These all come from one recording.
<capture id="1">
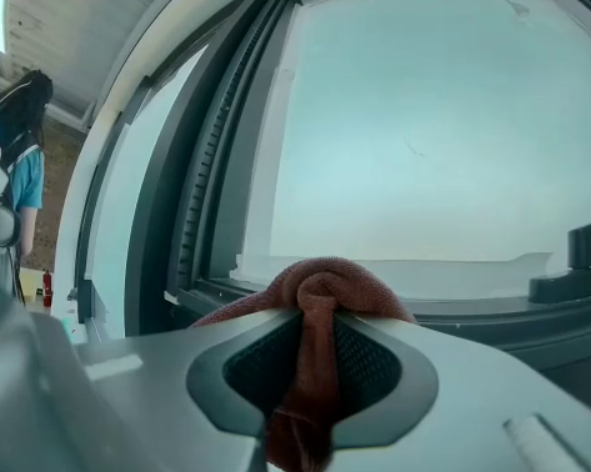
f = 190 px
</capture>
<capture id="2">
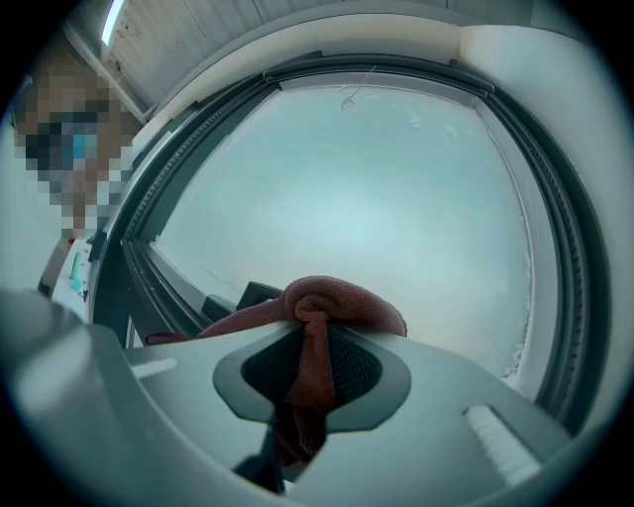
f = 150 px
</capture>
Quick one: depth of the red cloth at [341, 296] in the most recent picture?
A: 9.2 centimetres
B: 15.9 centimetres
A
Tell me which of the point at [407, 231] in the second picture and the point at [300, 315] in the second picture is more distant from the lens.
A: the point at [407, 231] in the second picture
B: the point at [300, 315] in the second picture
A
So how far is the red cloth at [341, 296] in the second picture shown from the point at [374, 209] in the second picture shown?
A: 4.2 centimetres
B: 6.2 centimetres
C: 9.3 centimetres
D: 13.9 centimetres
D
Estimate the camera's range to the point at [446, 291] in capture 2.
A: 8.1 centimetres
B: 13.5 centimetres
B
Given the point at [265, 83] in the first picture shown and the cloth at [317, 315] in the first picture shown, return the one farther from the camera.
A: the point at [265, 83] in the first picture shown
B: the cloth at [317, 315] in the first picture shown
A
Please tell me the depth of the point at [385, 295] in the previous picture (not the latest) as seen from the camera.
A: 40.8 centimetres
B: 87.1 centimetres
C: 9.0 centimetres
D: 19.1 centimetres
C
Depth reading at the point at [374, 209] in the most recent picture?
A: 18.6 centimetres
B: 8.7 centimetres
A
